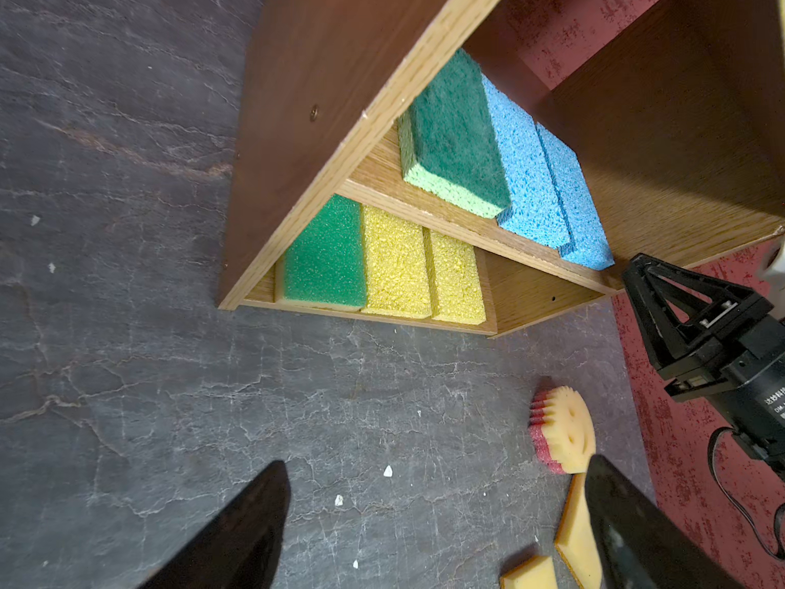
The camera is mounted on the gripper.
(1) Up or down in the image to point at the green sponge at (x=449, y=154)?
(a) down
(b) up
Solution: (b)
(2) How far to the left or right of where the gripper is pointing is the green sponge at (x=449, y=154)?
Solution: Right by 9 millimetres
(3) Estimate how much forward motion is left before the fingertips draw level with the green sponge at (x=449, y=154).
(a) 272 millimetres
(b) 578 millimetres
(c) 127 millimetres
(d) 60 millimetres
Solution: (c)
